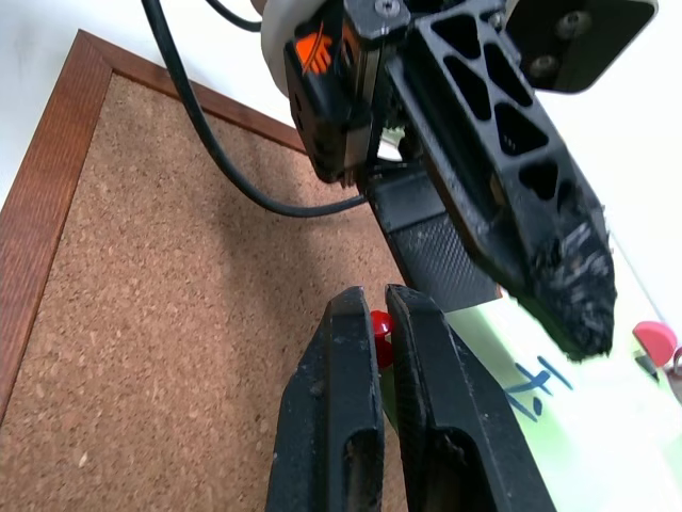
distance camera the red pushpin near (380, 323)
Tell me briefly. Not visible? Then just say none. 9.1 centimeters from the camera.
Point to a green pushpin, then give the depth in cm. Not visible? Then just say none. none
